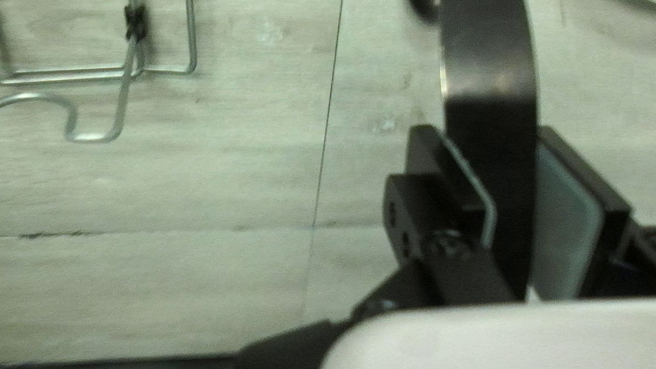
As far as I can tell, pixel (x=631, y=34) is 16.6 in from the camera.
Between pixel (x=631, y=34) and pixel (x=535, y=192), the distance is 12.8 in.
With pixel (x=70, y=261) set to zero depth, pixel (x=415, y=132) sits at -11.8 in.
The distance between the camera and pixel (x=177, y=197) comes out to 17.3 in.
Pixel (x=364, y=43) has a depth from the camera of 15.3 in.
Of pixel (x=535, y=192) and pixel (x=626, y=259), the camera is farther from pixel (x=535, y=192).
